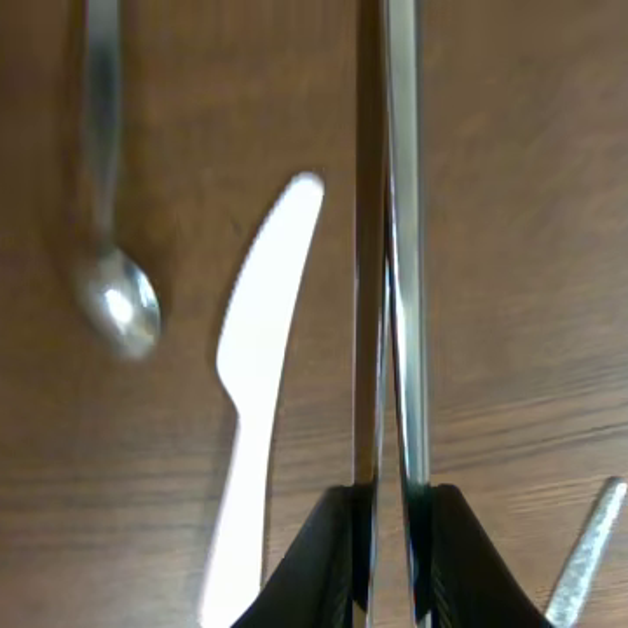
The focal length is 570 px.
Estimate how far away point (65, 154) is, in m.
0.179
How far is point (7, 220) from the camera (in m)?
0.183
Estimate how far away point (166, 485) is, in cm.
20.6
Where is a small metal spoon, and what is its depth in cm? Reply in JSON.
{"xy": [119, 299], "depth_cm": 19.0}
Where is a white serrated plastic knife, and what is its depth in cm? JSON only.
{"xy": [266, 288], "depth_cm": 19.1}
